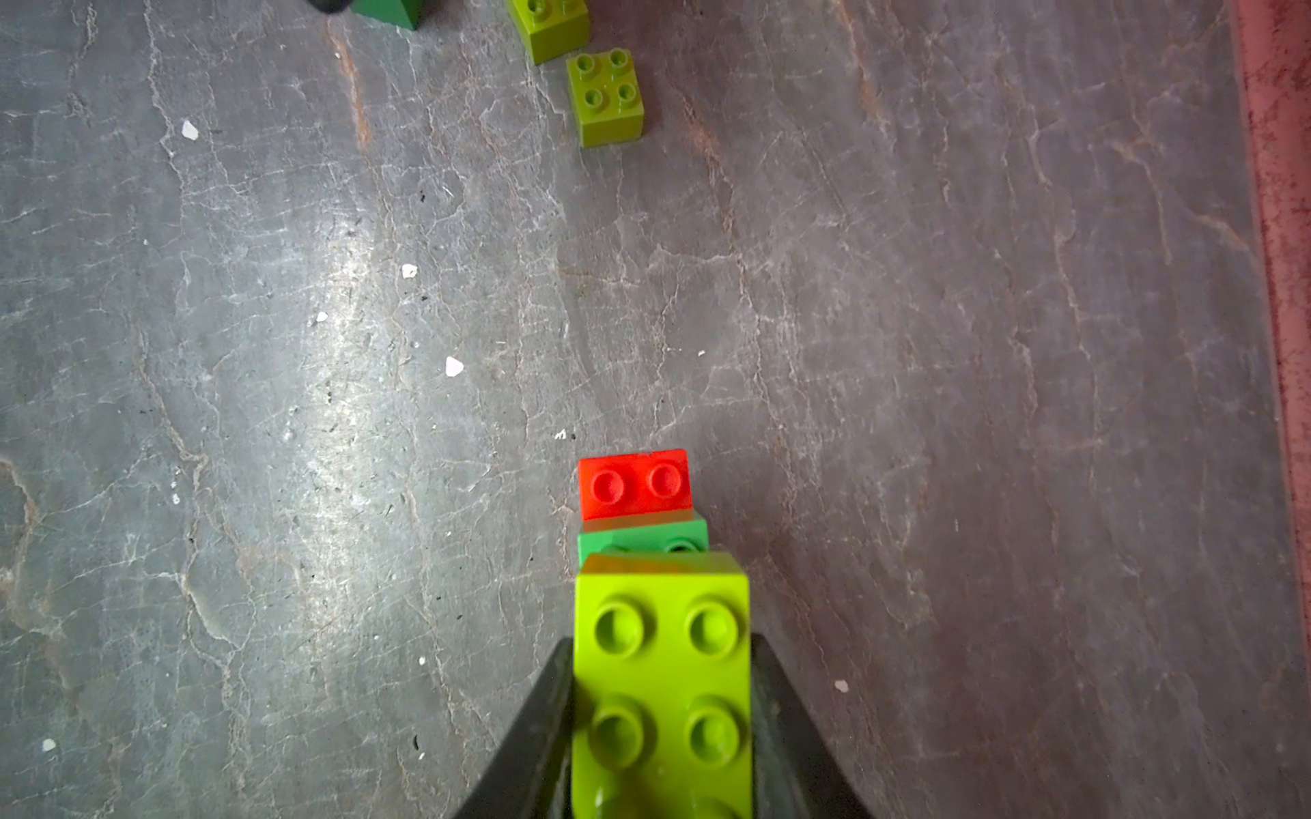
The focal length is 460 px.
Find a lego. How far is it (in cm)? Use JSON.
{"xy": [608, 109], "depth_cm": 22.0}
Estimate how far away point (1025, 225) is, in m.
0.264
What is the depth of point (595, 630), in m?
0.079
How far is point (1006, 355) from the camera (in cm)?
25.6
